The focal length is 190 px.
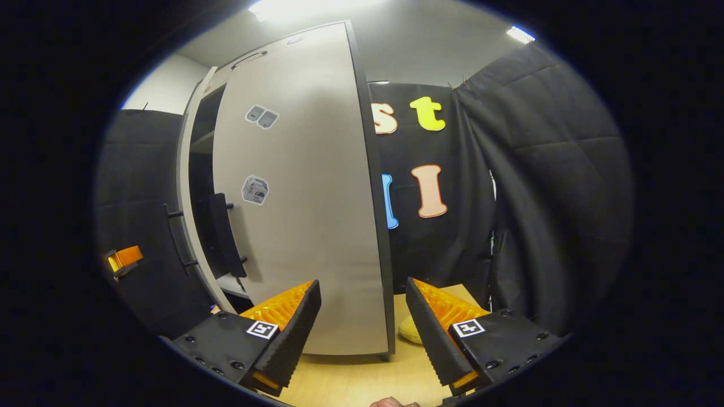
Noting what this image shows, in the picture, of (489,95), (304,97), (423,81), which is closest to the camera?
(304,97)

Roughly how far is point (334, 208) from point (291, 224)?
6.7 cm

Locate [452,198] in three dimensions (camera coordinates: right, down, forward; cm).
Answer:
(50.1, -6.0, 91.3)

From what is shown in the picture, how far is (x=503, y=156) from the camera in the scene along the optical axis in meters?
0.651

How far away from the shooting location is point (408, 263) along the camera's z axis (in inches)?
36.22

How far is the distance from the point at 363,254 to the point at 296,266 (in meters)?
0.105

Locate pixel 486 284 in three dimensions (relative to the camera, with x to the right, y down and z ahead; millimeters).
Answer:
(684, 479, 735)

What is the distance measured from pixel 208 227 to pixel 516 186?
3.328ft

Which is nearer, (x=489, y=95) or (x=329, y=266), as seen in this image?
(x=329, y=266)

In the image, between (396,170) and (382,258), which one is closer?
(382,258)

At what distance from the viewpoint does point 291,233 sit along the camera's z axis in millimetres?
236

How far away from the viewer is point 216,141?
0.200 metres

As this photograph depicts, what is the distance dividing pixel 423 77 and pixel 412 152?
72.5 cm

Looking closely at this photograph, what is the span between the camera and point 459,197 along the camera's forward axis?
91.0 cm

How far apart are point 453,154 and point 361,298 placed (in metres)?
0.979

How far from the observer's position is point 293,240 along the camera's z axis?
0.238 metres

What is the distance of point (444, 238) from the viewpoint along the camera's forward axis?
0.919 m

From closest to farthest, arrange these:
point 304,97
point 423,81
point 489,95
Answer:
point 304,97, point 489,95, point 423,81

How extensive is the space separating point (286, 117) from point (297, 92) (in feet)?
0.166

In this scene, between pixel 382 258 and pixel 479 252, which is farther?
pixel 479 252

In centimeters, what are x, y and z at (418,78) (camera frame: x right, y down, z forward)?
(38.8, -102.5, 90.2)

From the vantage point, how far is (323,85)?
0.208 m

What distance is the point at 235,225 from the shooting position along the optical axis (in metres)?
0.223
